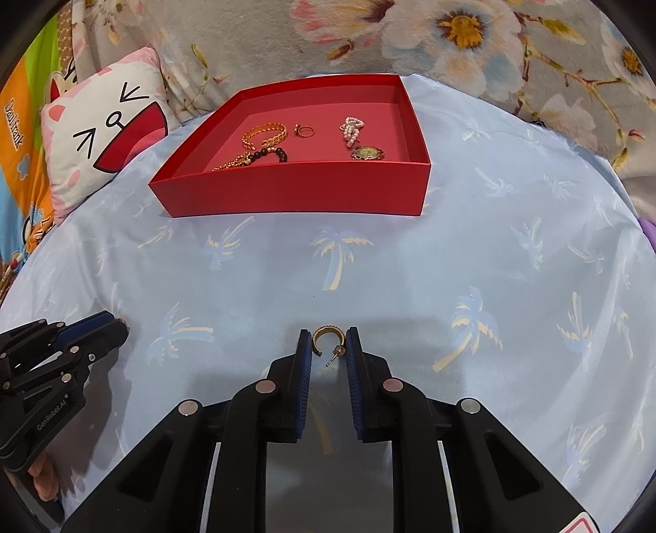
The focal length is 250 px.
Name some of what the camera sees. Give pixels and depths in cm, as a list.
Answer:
- small watch [368,153]: 21.3 cm

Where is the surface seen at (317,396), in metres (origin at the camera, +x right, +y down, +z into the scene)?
(-0.006, 0.058, 0.112)

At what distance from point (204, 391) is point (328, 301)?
3.44 inches

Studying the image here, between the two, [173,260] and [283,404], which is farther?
[173,260]

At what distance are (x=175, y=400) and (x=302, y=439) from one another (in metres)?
0.075

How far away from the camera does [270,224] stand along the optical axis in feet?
0.634

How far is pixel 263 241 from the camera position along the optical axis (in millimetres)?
181

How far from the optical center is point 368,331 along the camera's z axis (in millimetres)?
131

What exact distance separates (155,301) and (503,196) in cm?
30.8

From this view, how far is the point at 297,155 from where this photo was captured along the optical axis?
247 mm

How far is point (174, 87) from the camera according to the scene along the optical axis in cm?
40.6

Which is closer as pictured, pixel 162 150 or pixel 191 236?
pixel 191 236

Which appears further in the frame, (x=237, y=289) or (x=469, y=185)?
(x=469, y=185)

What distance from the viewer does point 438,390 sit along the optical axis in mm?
106

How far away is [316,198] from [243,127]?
0.787ft

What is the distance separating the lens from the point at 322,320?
138 mm

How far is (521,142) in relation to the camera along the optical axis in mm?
212

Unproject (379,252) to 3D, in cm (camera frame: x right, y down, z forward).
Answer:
(3.3, -1.5, 16.5)
